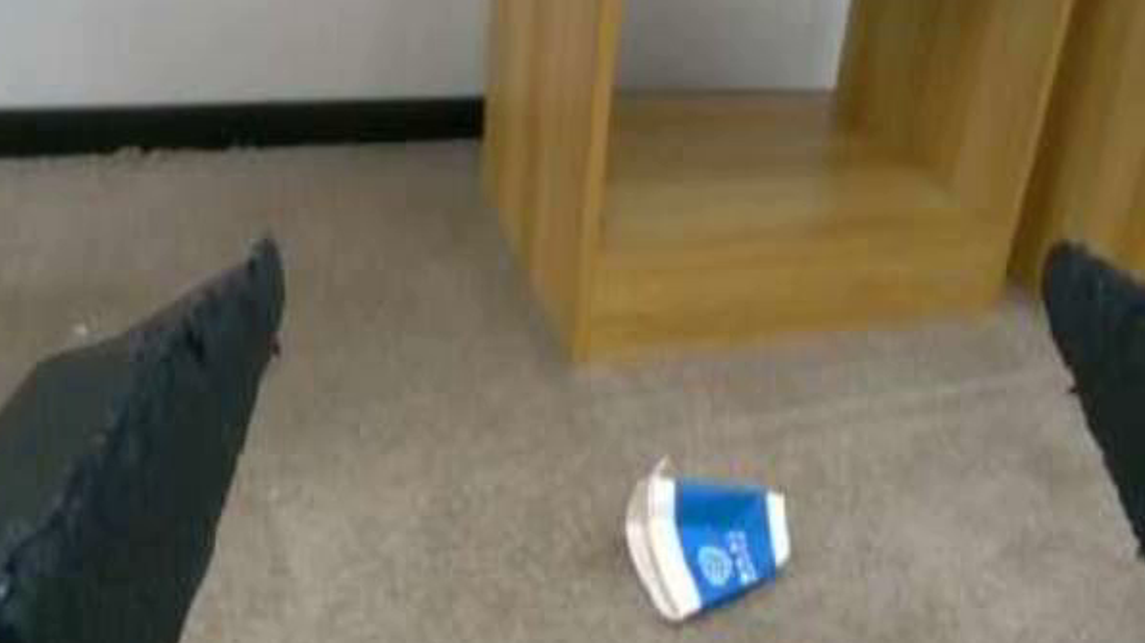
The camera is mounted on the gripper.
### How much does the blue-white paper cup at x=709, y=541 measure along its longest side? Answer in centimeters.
approx. 12.6 cm

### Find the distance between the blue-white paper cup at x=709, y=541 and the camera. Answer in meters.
approx. 0.727 m

